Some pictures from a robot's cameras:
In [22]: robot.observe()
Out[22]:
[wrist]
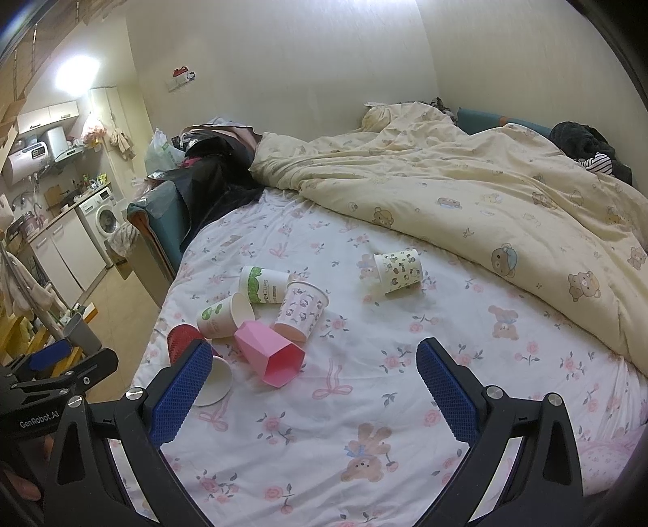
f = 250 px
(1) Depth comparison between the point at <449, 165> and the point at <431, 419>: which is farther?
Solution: point at <449, 165>
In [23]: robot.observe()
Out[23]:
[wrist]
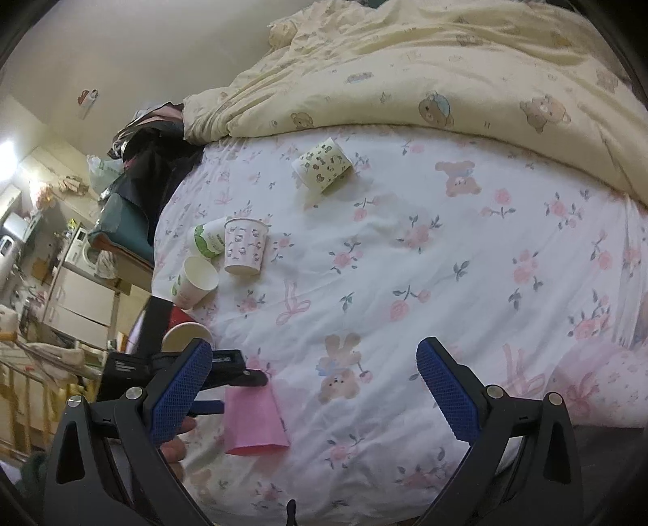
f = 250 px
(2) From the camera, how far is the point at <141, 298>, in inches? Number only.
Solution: 66.8
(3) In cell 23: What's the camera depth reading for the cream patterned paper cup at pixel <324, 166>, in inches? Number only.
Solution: 13.0
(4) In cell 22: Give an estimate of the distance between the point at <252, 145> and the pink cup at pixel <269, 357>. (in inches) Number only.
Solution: 47.6
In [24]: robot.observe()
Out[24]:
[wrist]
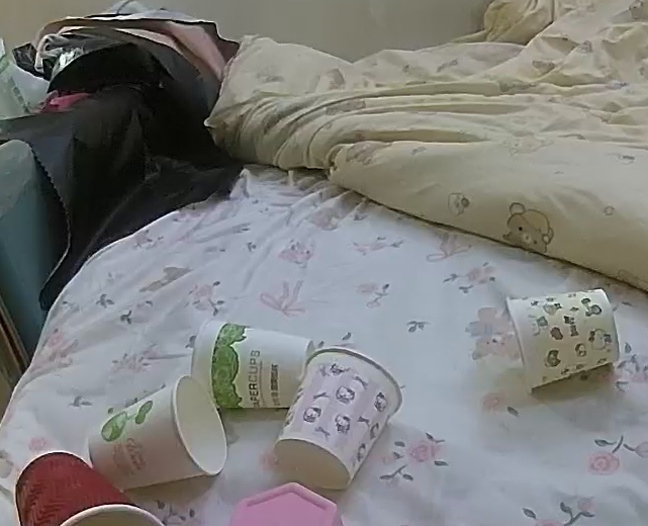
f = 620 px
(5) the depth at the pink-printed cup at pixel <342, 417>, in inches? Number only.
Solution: 14.5
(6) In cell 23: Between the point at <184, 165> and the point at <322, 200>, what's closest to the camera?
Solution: point at <322, 200>
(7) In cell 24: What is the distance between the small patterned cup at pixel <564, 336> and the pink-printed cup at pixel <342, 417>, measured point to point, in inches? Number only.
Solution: 6.3
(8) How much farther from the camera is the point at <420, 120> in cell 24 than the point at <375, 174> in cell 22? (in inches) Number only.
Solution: 5.0
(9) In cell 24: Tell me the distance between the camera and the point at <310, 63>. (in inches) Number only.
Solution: 51.0
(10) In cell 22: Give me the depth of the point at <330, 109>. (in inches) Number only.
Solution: 53.7
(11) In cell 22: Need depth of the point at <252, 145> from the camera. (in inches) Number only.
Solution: 46.5
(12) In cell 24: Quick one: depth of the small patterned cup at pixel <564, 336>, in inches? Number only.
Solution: 15.5
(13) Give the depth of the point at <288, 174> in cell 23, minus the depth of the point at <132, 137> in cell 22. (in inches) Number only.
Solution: -71.9
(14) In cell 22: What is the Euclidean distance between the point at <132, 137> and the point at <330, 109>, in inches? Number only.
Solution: 108.1
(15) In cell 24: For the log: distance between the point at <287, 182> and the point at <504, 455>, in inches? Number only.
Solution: 26.6
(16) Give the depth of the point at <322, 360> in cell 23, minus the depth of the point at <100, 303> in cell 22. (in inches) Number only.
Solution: -50.4
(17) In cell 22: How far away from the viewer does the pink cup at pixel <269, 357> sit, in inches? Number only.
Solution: 11.0
